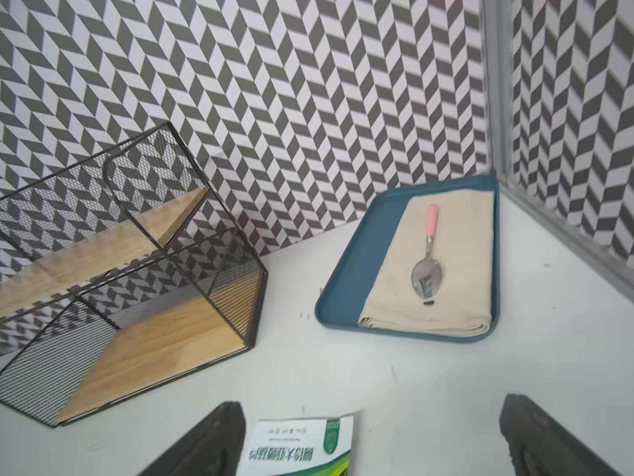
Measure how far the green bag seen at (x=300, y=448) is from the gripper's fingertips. Roughly 192 mm.
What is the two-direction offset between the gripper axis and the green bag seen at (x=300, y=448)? 42 mm to the left and 169 mm down.
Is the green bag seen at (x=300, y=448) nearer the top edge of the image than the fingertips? No.
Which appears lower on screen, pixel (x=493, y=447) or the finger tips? Pixel (x=493, y=447).
